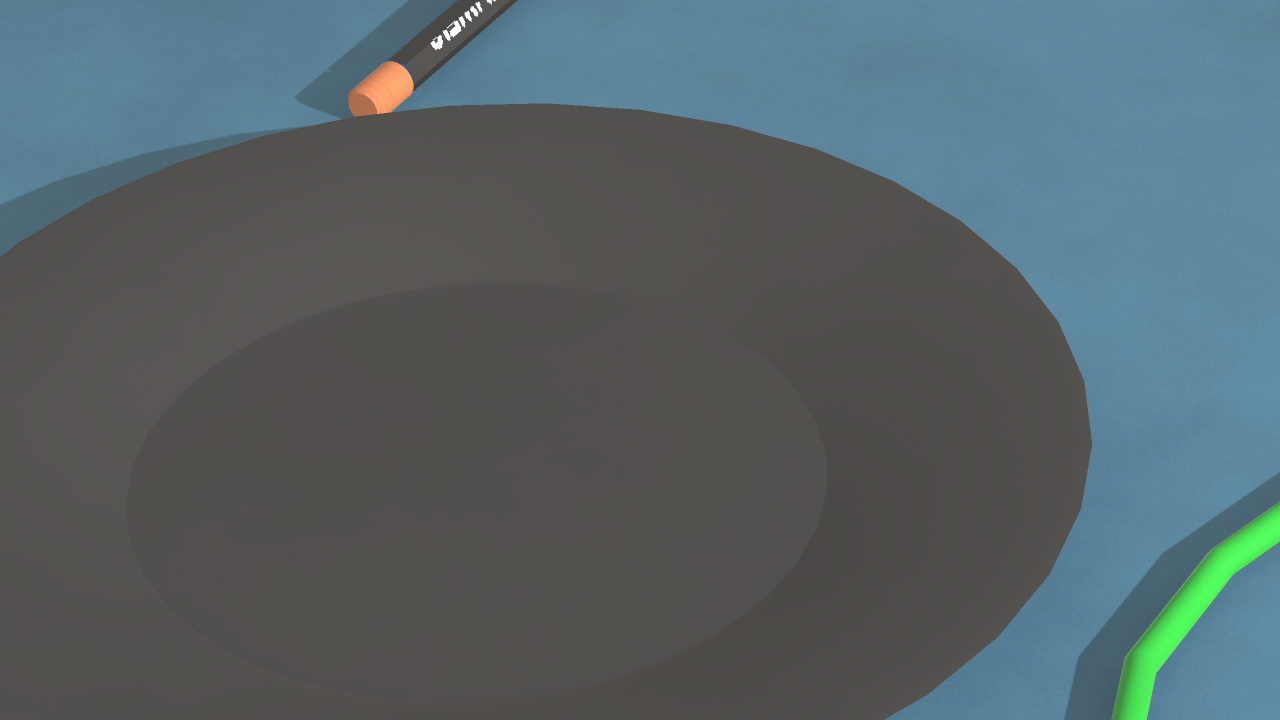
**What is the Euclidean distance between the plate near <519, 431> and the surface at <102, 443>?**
Around 3.3 inches, point to point.

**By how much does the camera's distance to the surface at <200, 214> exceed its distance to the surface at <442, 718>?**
by 5.0 inches

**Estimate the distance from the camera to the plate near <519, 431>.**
About 32.4 inches from the camera.

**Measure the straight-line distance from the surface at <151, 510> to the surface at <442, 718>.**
About 3.6 inches apart.

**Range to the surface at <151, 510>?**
The surface at <151, 510> sits about 31.7 inches away.

